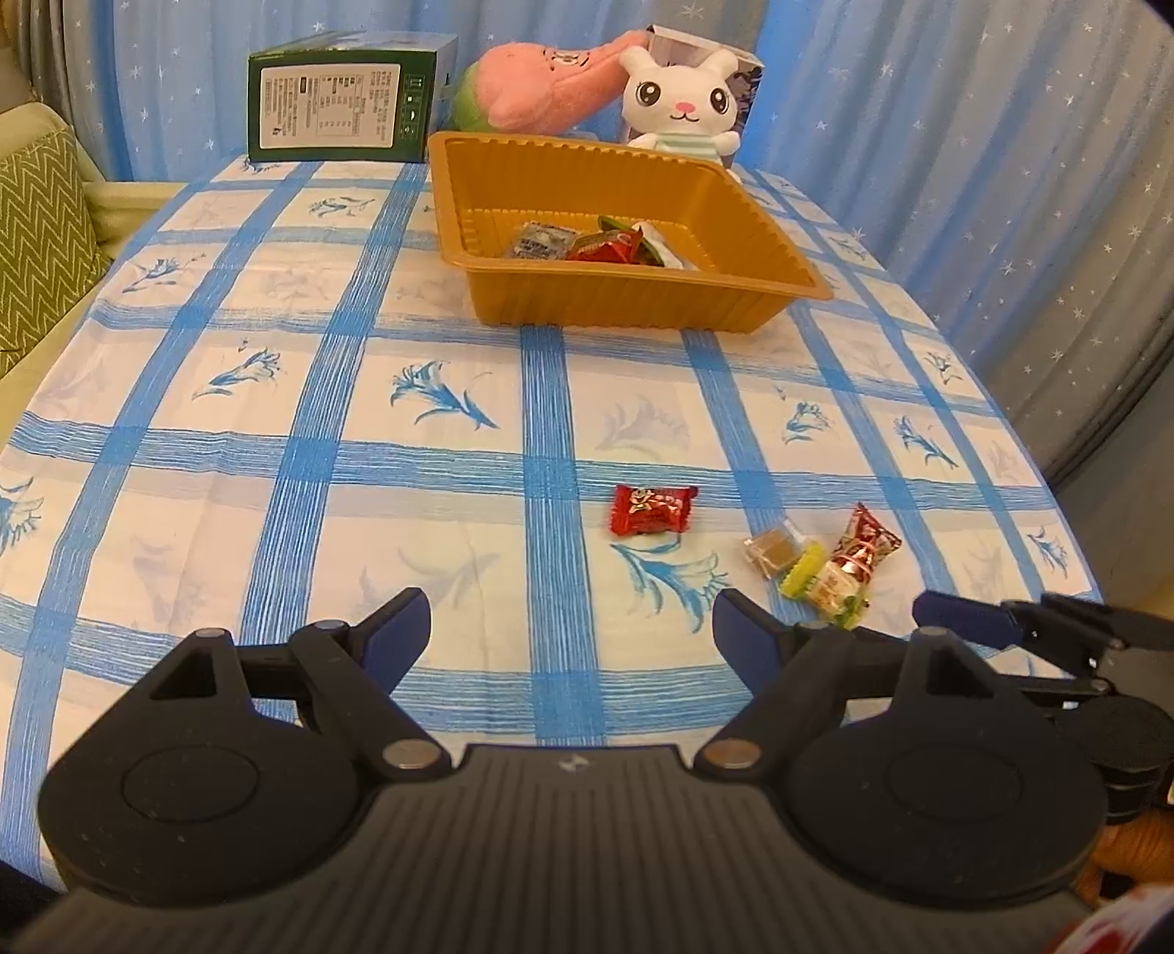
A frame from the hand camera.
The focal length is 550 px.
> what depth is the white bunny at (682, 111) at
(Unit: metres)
About 0.466 metres
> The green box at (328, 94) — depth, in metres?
About 0.415 metres
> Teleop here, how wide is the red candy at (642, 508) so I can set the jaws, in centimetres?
About 2.1 centimetres
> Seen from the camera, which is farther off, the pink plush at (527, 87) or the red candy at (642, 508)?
The pink plush
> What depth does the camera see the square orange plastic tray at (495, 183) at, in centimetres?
About 41.6 centimetres
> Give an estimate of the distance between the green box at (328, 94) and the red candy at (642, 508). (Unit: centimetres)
About 50.6 centimetres
